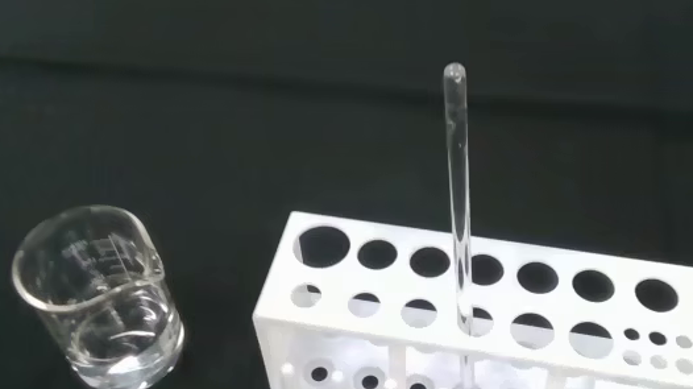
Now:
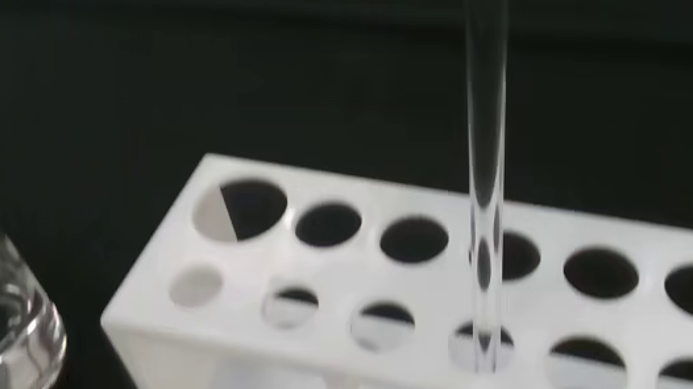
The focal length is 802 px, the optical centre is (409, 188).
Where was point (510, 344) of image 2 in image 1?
[491, 320]
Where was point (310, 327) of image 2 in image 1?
[378, 316]
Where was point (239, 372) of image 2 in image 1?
[306, 343]
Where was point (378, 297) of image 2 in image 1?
[414, 297]
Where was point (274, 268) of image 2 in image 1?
[350, 282]
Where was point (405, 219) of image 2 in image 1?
[423, 250]
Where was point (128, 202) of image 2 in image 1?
[200, 228]
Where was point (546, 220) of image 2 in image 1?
[505, 248]
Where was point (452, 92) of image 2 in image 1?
[422, 138]
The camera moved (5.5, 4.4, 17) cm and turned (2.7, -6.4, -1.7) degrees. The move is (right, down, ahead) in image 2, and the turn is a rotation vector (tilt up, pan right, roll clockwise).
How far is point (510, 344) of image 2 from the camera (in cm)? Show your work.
Same point in image 1: (491, 320)
Lens distortion: small
Without the rotation = (491, 320) rotated by (-2.7, 6.4, 1.7) degrees = (579, 366)
Parallax in x = 579 - 510 = 69 px
Pixels from centre = 579 - 409 = 170 px
Depth = (focal length · move right - pixels from centre · move ahead) / parallax = (802 · 5.5 - 170 · 17) / 69 = (4411 - 2890) / 69 = 1521 / 69 = 22.0 cm
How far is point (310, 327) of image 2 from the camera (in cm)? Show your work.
Same point in image 1: (378, 316)
Lens distortion: small
Without the rotation = (378, 316) rotated by (-2.7, 6.4, 1.7) degrees = (463, 356)
Parallax in x = 463 - 310 = 153 px
Pixels from centre = 463 - 409 = 54 px
Depth = (focal length · move right - pixels from centre · move ahead) / parallax = (802 · 5.5 - 54 · 17) / 153 = (4411 - 918) / 153 = 3493 / 153 = 22.8 cm
